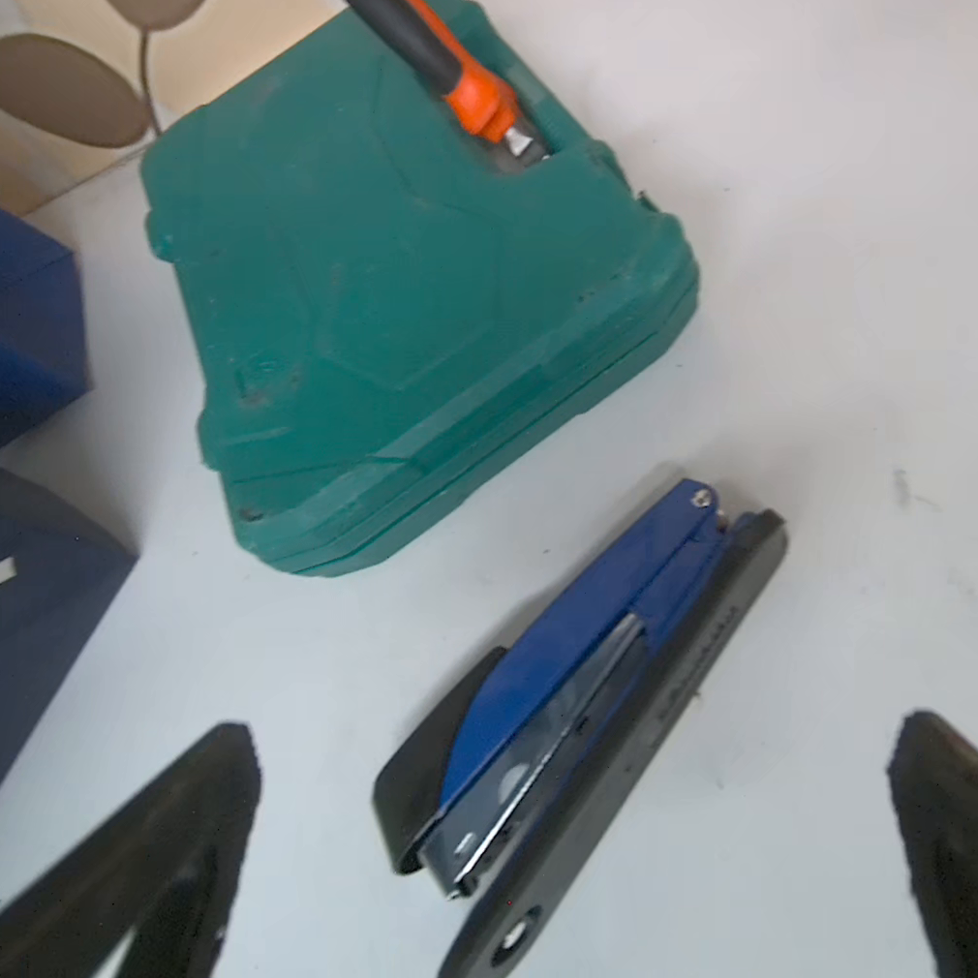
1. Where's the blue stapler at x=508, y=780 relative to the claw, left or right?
Left
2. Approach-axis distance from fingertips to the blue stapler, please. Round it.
6 cm
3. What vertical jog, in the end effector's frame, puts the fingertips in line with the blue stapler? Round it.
9 cm down
